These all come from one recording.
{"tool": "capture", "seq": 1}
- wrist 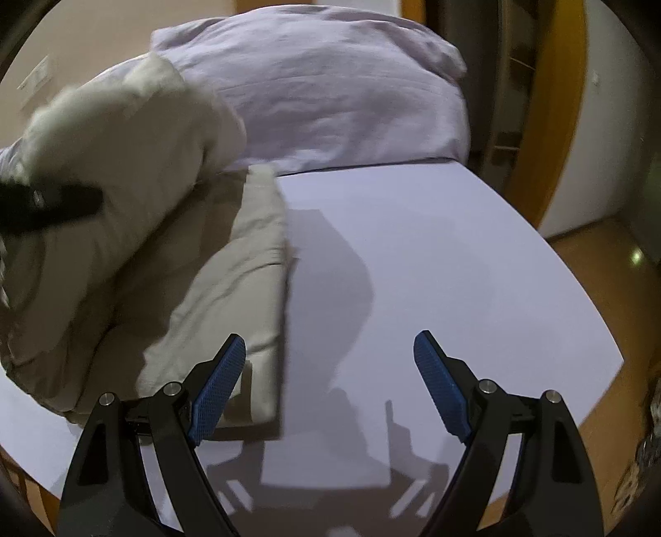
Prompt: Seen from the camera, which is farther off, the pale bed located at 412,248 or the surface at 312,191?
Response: The surface at 312,191.

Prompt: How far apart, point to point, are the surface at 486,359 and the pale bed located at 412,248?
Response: 14.0 centimetres.

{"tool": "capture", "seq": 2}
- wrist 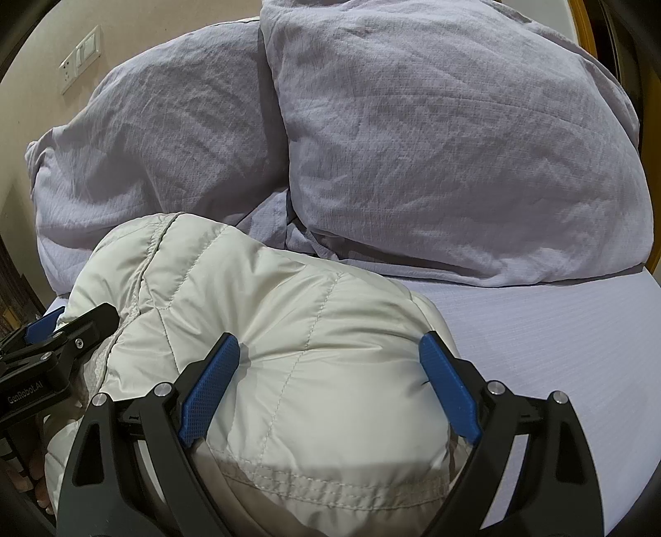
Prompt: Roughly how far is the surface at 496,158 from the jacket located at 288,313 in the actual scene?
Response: 18.7 centimetres.

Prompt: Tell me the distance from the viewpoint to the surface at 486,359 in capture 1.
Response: 16.9 centimetres.

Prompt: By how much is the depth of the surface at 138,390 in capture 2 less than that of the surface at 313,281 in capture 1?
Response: 16.1 centimetres.

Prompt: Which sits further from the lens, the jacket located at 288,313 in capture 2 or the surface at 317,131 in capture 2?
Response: The surface at 317,131 in capture 2.

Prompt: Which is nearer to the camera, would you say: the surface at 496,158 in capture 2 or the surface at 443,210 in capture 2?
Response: The surface at 496,158 in capture 2.

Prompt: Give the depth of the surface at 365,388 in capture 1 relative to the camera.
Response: 16.7 centimetres.

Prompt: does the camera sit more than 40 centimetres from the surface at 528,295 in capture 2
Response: No.

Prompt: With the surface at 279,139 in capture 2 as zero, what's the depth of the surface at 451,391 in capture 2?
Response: -17.9 centimetres.

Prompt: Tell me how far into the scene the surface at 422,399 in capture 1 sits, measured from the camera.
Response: 15.6 centimetres.

